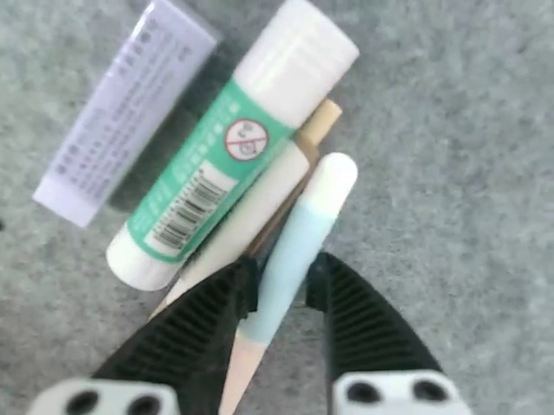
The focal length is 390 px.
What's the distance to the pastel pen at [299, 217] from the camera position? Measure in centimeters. Approximately 11.1cm
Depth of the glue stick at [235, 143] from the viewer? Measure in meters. Approximately 0.088m
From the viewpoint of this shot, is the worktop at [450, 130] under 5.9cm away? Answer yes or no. No
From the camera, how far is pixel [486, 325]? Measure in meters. Approximately 0.128m
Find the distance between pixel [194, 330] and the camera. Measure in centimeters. Approximately 9.5cm
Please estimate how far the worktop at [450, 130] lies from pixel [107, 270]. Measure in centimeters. Approximately 10.6cm
